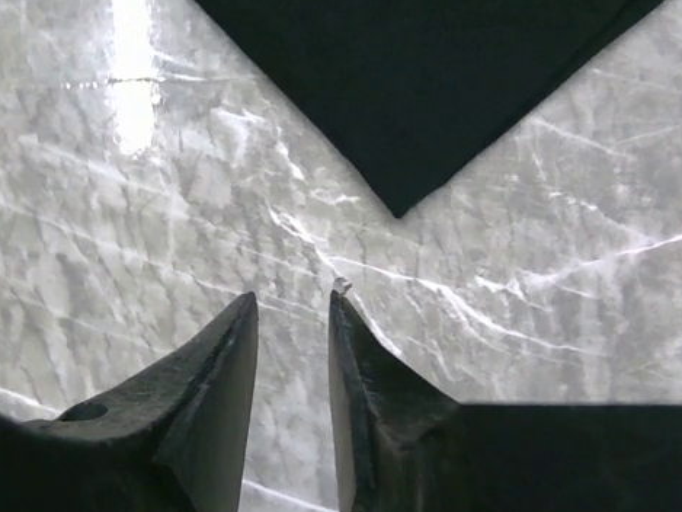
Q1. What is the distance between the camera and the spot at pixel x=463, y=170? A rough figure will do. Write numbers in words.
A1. Twenty-four centimetres

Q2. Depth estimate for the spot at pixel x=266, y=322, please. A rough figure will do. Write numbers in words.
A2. Twenty-four centimetres

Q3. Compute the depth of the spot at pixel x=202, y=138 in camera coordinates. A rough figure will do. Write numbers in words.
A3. Twenty-three centimetres

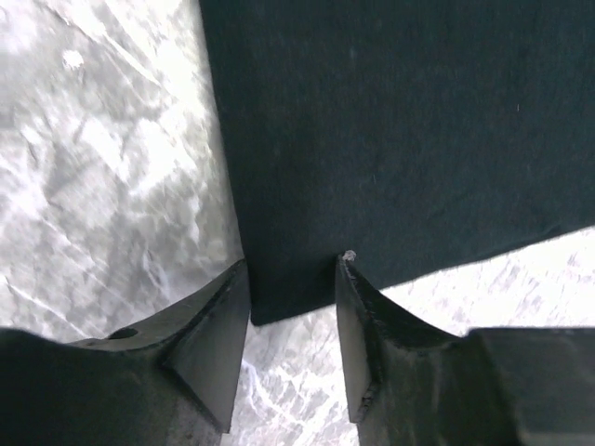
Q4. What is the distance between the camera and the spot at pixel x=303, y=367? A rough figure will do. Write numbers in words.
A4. Nineteen centimetres

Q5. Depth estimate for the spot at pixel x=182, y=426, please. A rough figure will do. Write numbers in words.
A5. Seven centimetres

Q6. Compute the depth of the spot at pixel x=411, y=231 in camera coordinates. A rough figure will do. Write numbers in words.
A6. Seventeen centimetres

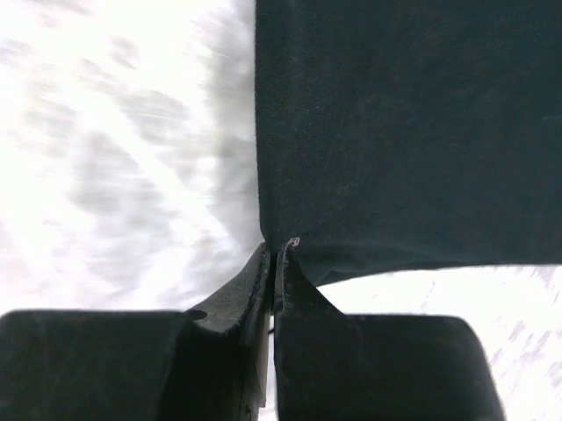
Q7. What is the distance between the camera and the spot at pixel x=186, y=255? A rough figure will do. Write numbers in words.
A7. Twenty centimetres

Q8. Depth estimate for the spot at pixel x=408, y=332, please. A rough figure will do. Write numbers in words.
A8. Three centimetres

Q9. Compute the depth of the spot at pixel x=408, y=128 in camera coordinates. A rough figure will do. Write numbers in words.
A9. Nineteen centimetres

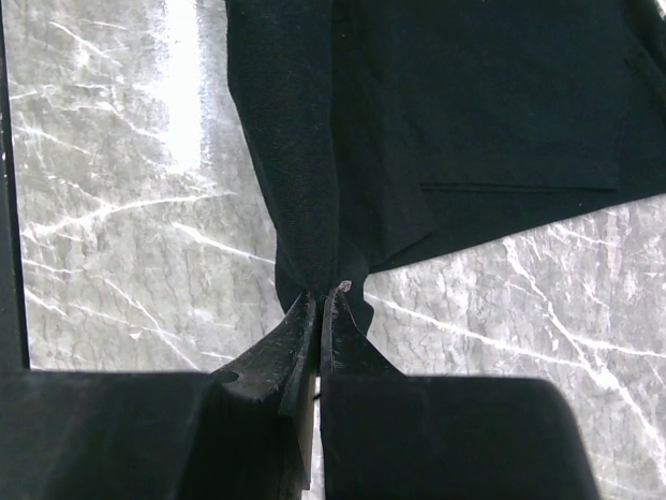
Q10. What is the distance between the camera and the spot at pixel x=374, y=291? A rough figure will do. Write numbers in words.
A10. Thirty-one centimetres

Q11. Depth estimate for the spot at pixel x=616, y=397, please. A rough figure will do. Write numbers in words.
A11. Thirty-three centimetres

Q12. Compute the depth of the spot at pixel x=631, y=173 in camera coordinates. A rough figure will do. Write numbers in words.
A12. Thirty-one centimetres

